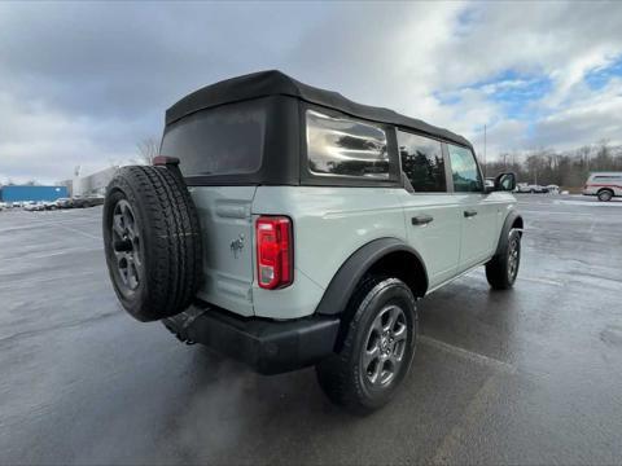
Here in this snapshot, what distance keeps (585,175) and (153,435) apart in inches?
2994

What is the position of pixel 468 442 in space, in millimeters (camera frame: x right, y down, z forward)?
(926, 1227, 1920)

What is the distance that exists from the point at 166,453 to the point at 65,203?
54.6m

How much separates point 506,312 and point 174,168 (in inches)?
146

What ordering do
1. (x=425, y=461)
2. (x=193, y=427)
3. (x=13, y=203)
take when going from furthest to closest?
(x=13, y=203) → (x=193, y=427) → (x=425, y=461)

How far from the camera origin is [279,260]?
179 cm

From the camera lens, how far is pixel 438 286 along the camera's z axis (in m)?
2.99

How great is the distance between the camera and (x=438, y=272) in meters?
2.92

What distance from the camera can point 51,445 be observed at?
216cm

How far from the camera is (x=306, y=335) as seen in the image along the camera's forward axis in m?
1.85

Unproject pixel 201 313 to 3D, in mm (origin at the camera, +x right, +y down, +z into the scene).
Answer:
(-669, 501, 2182)

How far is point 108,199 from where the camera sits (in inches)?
94.6

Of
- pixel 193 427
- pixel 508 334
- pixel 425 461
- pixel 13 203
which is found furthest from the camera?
pixel 13 203

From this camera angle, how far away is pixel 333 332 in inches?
77.0

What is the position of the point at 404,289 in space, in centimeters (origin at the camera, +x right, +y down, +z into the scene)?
(66, 39, 232)

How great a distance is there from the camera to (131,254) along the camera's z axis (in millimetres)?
2286

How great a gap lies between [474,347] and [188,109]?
10.2ft

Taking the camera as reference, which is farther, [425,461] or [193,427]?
[193,427]

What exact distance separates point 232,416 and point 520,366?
88.7 inches

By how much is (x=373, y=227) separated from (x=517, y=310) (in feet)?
9.03

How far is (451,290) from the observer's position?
183 inches

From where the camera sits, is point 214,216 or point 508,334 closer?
point 214,216

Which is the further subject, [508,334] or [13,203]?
[13,203]
